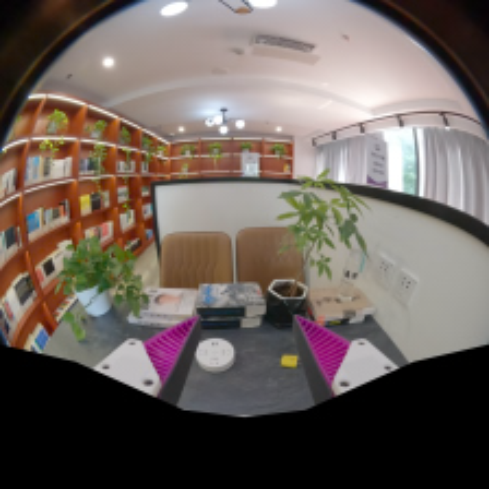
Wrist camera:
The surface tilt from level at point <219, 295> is 1°.
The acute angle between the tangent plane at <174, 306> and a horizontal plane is 1°.
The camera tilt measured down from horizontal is 21°.
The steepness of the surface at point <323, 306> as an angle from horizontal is 2°.
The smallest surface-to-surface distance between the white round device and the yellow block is 119 millimetres.
